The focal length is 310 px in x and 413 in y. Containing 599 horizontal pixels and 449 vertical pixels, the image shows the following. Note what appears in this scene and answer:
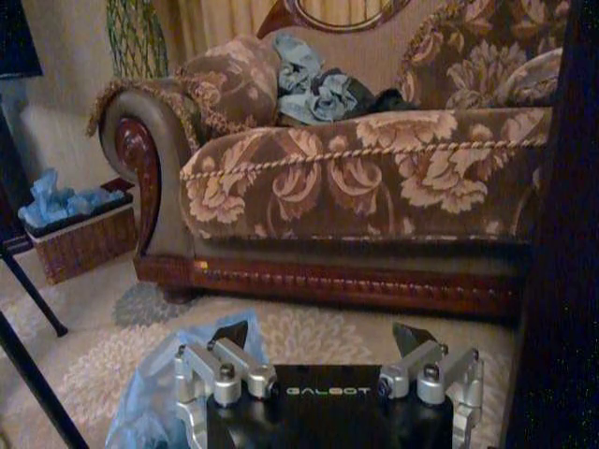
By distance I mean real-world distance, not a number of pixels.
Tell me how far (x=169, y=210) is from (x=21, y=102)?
1771 millimetres

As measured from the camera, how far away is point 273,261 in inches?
39.16

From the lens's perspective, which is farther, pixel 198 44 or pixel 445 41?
pixel 198 44

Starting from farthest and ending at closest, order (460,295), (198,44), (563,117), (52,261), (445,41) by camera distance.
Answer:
(198,44)
(52,261)
(445,41)
(460,295)
(563,117)

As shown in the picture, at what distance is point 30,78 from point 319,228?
2305mm

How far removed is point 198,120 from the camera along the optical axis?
3.355 ft

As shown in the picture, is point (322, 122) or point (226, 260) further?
point (322, 122)

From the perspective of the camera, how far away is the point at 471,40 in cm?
114.5

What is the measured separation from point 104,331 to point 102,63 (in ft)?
6.199

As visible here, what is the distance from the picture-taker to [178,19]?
92.92 inches

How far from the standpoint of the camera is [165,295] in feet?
3.941

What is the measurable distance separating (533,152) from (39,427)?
1.284m

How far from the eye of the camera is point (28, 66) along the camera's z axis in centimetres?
195.1

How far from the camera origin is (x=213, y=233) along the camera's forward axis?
913 millimetres

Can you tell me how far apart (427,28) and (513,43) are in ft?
1.011

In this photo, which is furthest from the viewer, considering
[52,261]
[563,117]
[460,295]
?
[52,261]

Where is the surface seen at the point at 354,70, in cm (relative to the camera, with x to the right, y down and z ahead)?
(25.7, -60.2, 151.6)

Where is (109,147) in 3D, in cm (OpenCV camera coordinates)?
(-63.5, -20.7, 99.3)

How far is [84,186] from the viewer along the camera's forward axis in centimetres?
224.8

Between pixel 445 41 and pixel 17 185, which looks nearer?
pixel 445 41

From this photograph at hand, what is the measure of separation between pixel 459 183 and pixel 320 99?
0.738 meters

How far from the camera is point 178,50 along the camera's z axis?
7.936ft

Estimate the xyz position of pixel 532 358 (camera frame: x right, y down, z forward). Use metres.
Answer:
(0.348, 0.146, 0.458)
